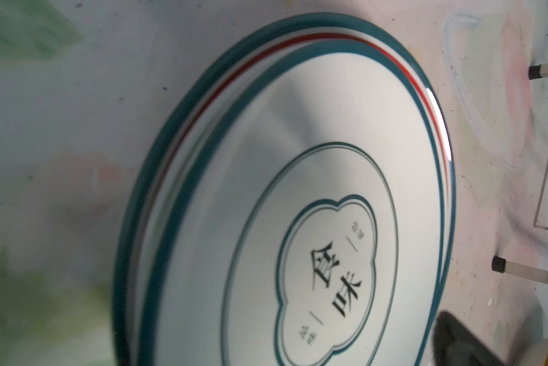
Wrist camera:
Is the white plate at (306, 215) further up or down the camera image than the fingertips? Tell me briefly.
The white plate at (306, 215) is further up in the camera image.
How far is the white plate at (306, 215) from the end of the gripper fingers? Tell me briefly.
About 2.1 inches from the white plate at (306, 215).
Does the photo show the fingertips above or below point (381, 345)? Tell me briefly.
In the photo, the fingertips are above point (381, 345).
